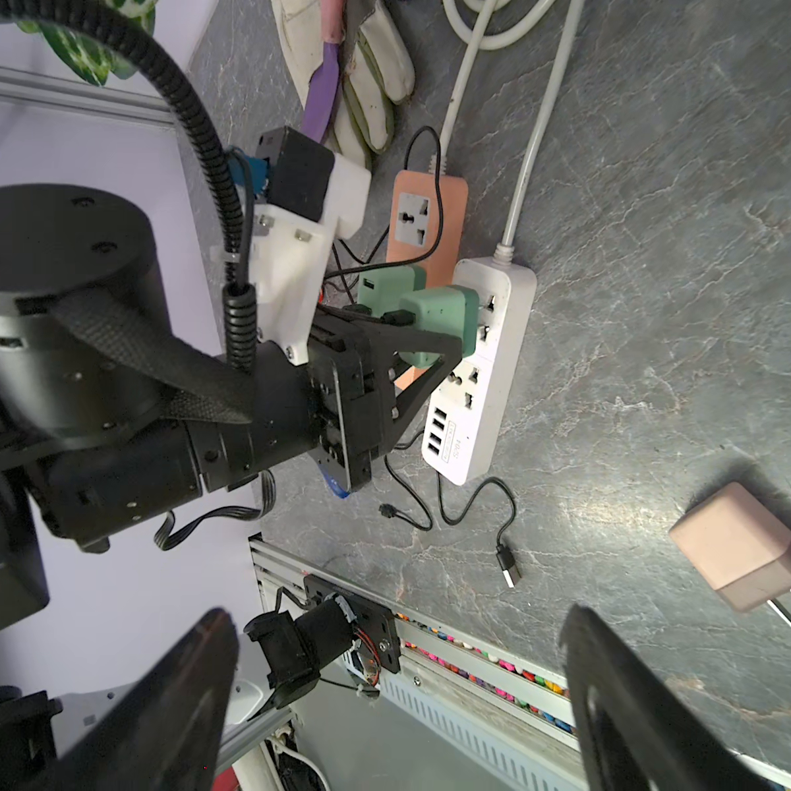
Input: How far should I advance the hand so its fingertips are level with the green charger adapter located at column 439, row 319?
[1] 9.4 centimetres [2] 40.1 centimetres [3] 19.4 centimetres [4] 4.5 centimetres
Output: [3]
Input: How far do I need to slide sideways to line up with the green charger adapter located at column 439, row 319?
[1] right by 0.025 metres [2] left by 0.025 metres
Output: [1]
